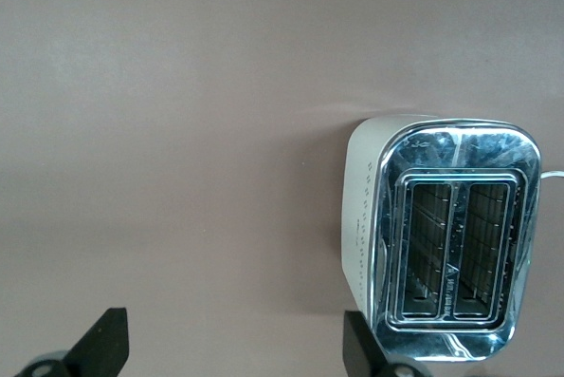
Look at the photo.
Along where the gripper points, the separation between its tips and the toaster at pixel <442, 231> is 19.1cm.
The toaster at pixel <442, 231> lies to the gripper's right.
